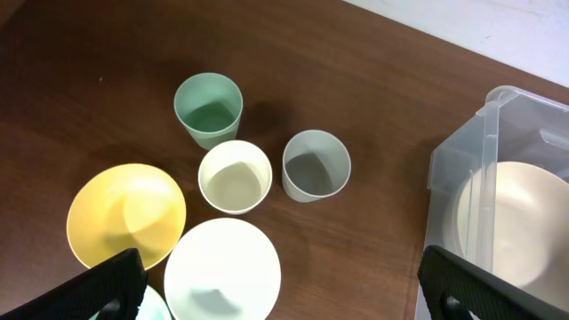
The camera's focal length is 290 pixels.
**Question:** How much does the wrist need to advance for the fingertips to be even with the cups at x=233, y=176?
**Answer:** 10.1 inches.

**Question:** Is the gripper more to the left than the cups at x=233, y=176 is?
**Answer:** No.

